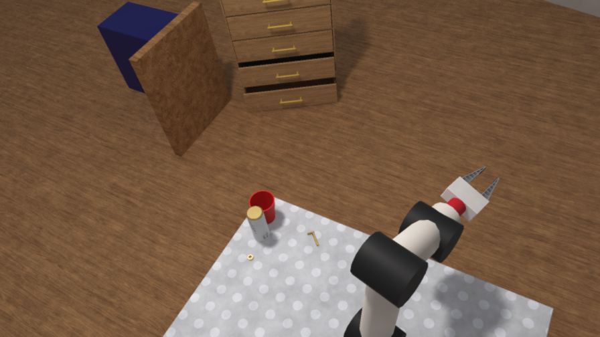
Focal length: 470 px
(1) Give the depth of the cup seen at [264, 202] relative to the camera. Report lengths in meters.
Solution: About 1.55 metres.
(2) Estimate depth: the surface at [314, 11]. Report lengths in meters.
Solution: It's roughly 2.72 metres from the lens.
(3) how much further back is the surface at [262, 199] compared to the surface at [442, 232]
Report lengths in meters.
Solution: 0.45 metres.
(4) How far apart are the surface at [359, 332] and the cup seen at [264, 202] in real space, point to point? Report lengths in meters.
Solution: Roughly 0.56 metres in a straight line.
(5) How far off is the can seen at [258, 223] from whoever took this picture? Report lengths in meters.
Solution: The depth is 1.42 metres.
